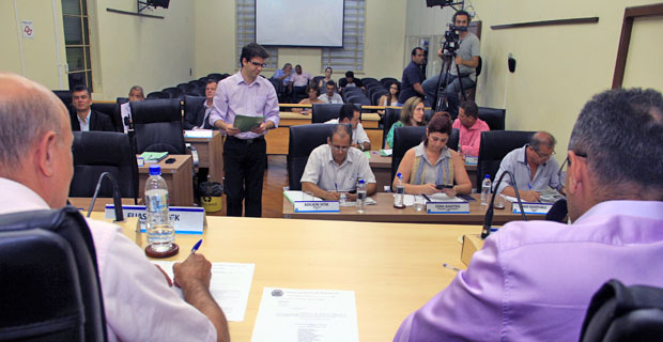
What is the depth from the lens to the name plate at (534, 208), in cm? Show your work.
Opposite edges: (511, 207), (549, 209)
Actual size across the view ≈ 21.9 cm
Size in the image = √((549 − 511)² + (209 − 207)²) = 38 px
Focal length ≈ 450 px
Depth = focal length × actual size ÷ size in the image = 450 × 21.9 ÷ 38 = 259.3 cm
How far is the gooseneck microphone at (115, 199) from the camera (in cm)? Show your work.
Opposite edges: (114, 176), (114, 221)
Actual size across the view ≈ 18.3 cm
Size in the image = 221 − 176 = 45 px
Depth = focal length × actual size ÷ size in the image = 450 × 18.3 ÷ 45 = 183.0 cm
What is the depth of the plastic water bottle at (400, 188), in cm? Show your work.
Opposite edges: (397, 172), (399, 208)
Actual size across the view ≈ 21.8 cm
Size in the image = √((399 − 397)² + (208 − 172)²) = 36 px
Depth = focal length × actual size ÷ size in the image = 450 × 21.8 ÷ 36 = 272.5 cm
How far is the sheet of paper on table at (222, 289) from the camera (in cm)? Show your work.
Opposite edges: (153, 262), (254, 264)
Actual size across the view ≈ 33.5 cm
Size in the image = √((254 − 153)² + (264 − 262)²) = 101 px
Depth = focal length × actual size ÷ size in the image = 450 × 33.5 ÷ 101 = 149.3 cm
